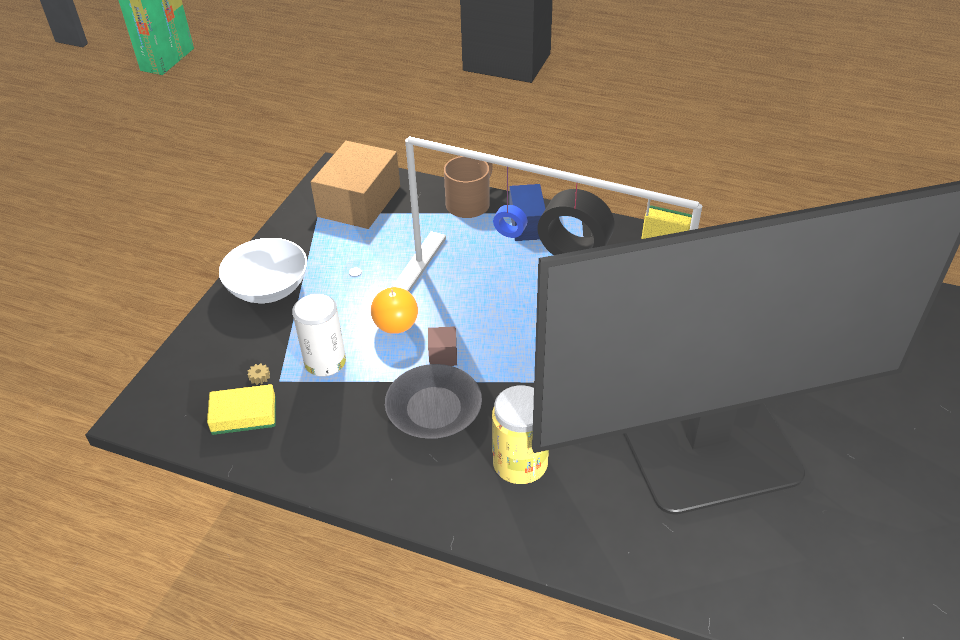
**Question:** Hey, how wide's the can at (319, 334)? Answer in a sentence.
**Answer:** The span of the can at (319, 334) from edge to edge is 0.06m.

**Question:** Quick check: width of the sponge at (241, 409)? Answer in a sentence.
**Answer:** The sponge at (241, 409) measures 0.06m across.

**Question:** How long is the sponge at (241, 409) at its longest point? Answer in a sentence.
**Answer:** Judging from the image, the sponge at (241, 409) is about 0.10m long.

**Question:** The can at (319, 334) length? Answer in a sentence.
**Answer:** Tip to tip, the can at (319, 334) measures about 0.13m.

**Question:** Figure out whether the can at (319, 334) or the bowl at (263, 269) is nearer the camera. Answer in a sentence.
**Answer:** In this photo, of the bowl at (263, 269) and the can at (319, 334), the one closer to the camera is the can.

